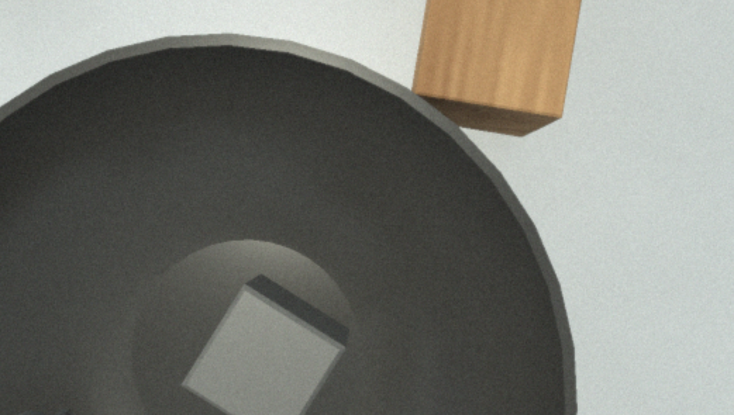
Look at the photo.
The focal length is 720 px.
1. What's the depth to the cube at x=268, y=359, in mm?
191 mm
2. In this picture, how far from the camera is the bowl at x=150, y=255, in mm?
223 mm
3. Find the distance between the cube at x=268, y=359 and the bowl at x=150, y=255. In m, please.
0.058 m
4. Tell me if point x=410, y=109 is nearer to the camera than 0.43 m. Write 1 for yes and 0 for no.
1
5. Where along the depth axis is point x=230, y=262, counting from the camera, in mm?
223 mm
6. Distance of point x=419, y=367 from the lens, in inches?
8.6 in
